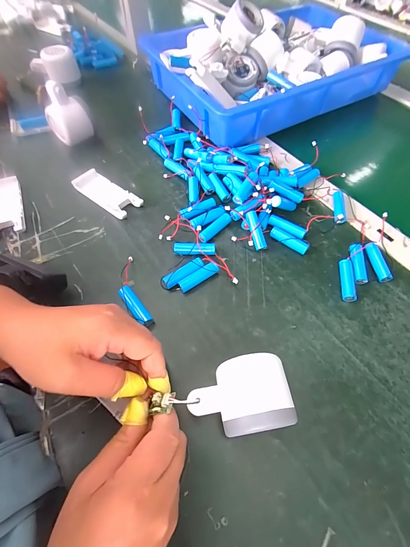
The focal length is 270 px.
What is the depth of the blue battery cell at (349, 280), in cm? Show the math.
Opposite edges: (345, 258), (350, 302)
Real size ≈ 5.1 cm
Size in pixels = √((350 - 345)² + (302 - 258)²) = 44 px
Depth = focal length · real size / size in pixels = 270 · 5.1 / 44 = 31.3 cm
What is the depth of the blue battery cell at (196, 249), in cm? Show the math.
Opposite edges: (173, 248), (215, 249)
Real size ≈ 5.3 cm
Size in pixels = √((215 - 173)² + (249 - 248)²) = 42 px
Depth = focal length · real size / size in pixels = 270 · 5.3 / 42 = 34.1 cm
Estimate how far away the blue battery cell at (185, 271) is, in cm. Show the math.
Opposite edges: (162, 287), (203, 261)
Real size ≈ 5.6 cm
Size in pixels = √((203 - 162)² + (287 - 261)²) = 49 px
Depth = focal length · real size / size in pixels = 270 · 5.6 / 49 = 30.9 cm
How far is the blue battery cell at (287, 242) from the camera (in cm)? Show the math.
Opposite edges: (269, 231), (307, 250)
Real size ≈ 5.3 cm
Size in pixels = √((307 - 269)² + (250 - 231)²) = 42 px
Depth = focal length · real size / size in pixels = 270 · 5.3 / 42 = 34.1 cm
